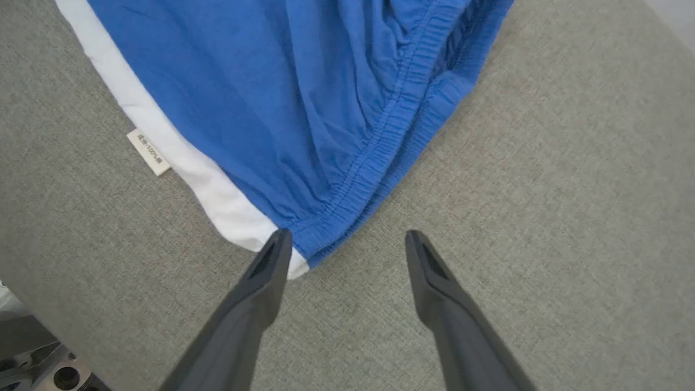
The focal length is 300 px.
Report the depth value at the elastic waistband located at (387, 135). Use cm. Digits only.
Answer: 14.4
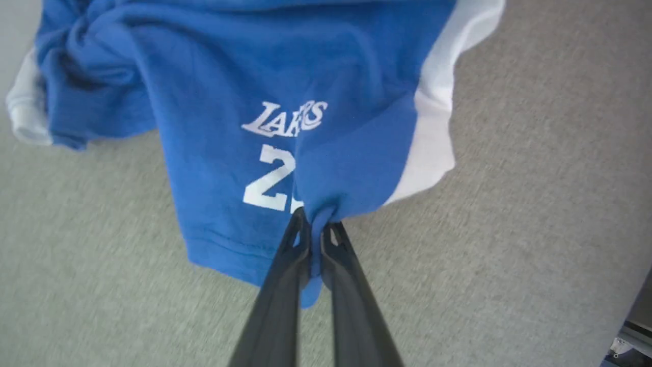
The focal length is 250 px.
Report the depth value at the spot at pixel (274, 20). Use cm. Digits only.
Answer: 12.3
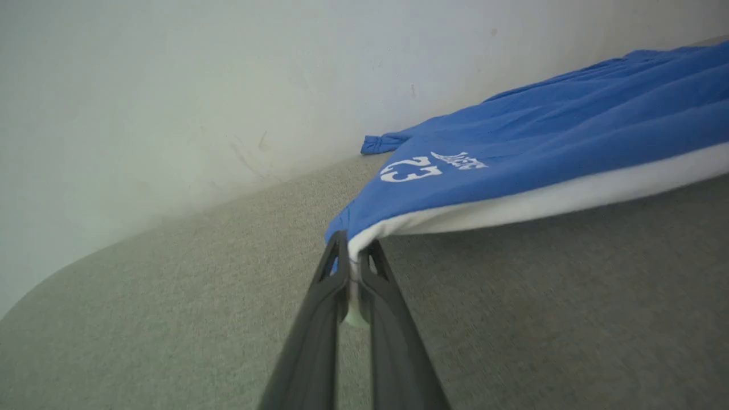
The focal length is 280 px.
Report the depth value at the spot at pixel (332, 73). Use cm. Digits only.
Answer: 33.7
